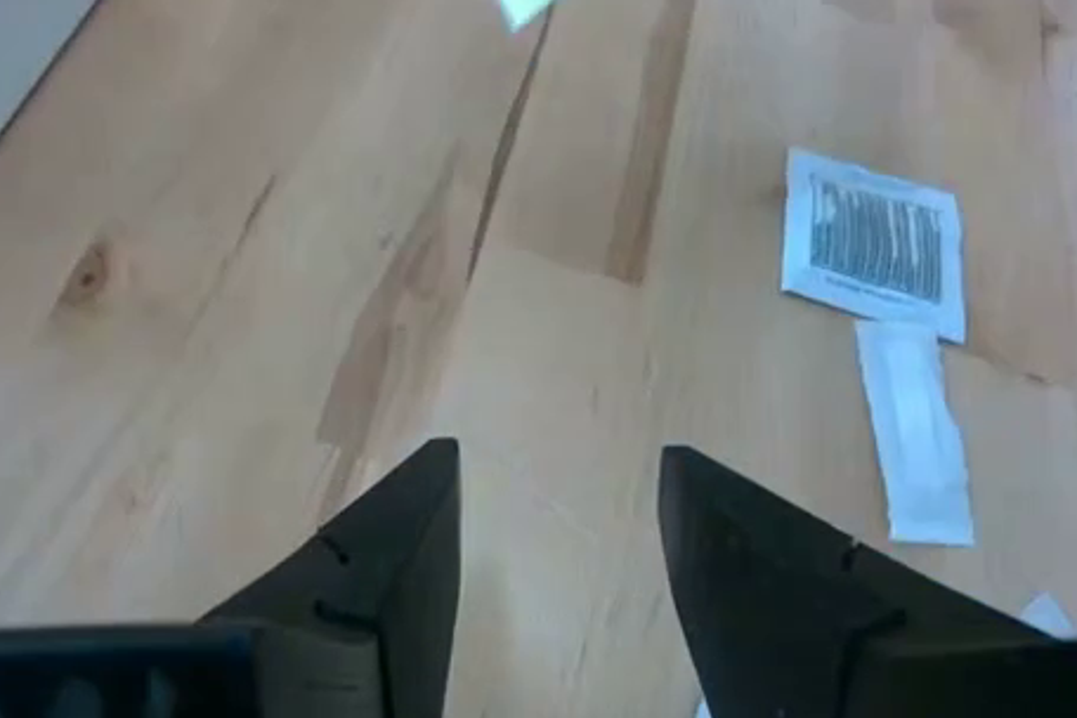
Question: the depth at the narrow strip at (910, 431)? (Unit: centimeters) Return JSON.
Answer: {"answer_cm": 19.9}

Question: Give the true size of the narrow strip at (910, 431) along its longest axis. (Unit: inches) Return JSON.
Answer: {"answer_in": 2.4}

